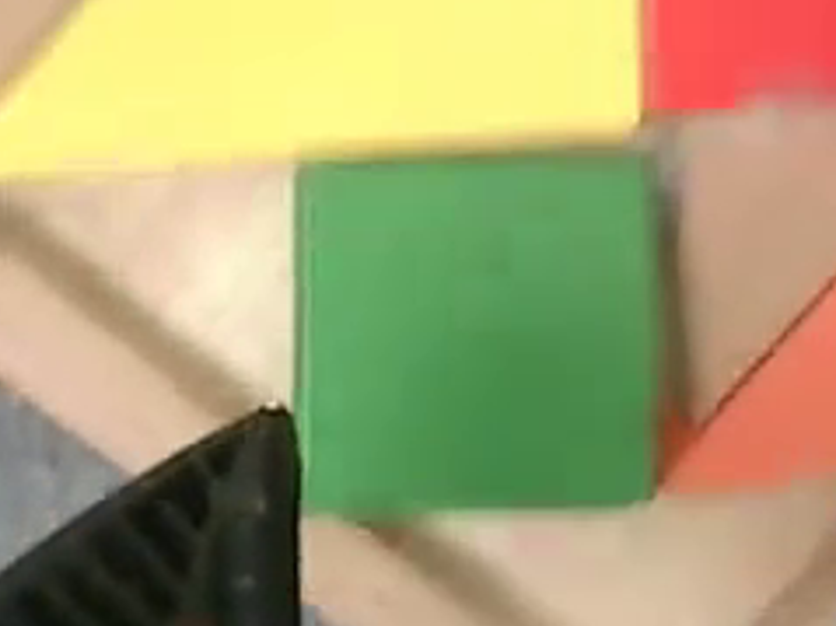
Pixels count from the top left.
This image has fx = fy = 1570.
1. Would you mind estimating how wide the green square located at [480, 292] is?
1.5 inches.
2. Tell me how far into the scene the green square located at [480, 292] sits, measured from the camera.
6.5 inches.
